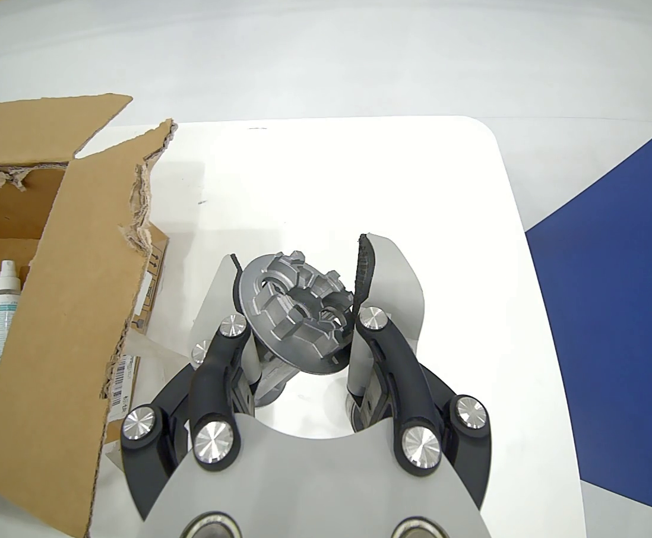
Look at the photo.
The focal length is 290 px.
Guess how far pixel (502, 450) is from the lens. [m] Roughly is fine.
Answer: It's roughly 0.29m from the lens.
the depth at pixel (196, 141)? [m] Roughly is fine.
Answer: Maybe 0.42m.
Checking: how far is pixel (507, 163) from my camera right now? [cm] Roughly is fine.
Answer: Estimated at 120cm.
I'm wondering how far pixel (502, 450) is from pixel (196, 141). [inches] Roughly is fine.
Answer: Around 22in.
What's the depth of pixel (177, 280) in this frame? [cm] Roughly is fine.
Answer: I'd estimate 36cm.
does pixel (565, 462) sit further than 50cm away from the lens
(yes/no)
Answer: no
